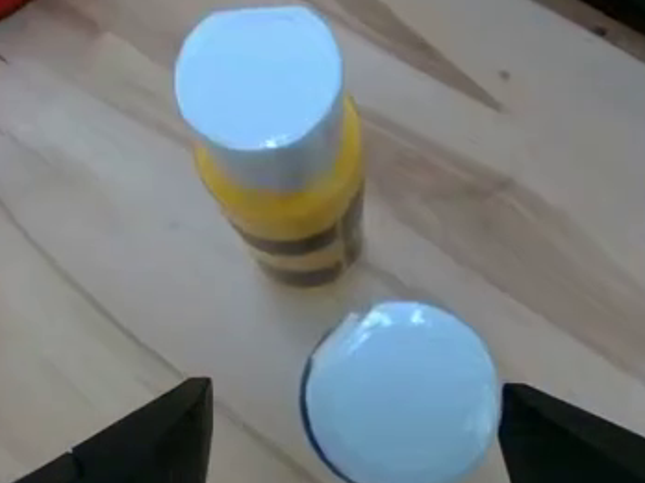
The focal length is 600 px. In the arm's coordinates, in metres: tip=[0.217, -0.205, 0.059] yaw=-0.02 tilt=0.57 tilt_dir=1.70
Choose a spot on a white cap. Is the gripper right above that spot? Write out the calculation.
White cap: pixel (401, 396)
Where the gripper would land: (361, 404)
Gap right in the picture ≈ 0.005 m
Gap up in the picture ≈ 0.000 m
Picture right, in the arm's axes = (cos(yaw), sin(yaw)) = (cos(-0.02), sin(-0.02)) = (1.000, -0.020)
Picture up, in the arm's axes = (-sin(yaw), cos(yaw)) = (0.020, 1.000)
Move = gap right × picture right + gap up × picture up = 0.005 × (1.000, -0.020) + 0.000 × (0.020, 1.000) = (0.005, 0.000) m
Target = tip + move = (0.217, -0.205) + (0.005, 0.000) = (0.222, -0.205) m
Length of the move = √(0.005² + 0.000²) = 0.005 m
Lined up (within 0.02 m)? 0.005 < 0.02, so yes
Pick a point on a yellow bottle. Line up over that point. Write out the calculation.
Yellow bottle: pixel (264, 143)
Where the gripper would land: (361, 404)
Gap right in the picture ≈ -0.015 m
Gap up in the picture ≈ 0.039 m
Picture right, in the arm's axes = (cos(yaw), sin(yaw)) = (cos(-0.02), sin(-0.02)) = (1.000, -0.020)
Picture up, in the arm's axes = (-sin(yaw), cos(yaw)) = (0.020, 1.000)
Move = gap right × picture right + gap up × picture up = -0.015 × (1.000, -0.020) + 0.039 × (0.020, 1.000) = (-0.014, 0.039) m
Target = tip + move = (0.217, -0.205) + (-0.014, 0.039) = (0.203, -0.166) m
Length of the move = √((-0.014)² + 0.039²) = 0.041 m
Lined up before moving (within 0.02 m)? 0.041 ≥ 0.02, so no
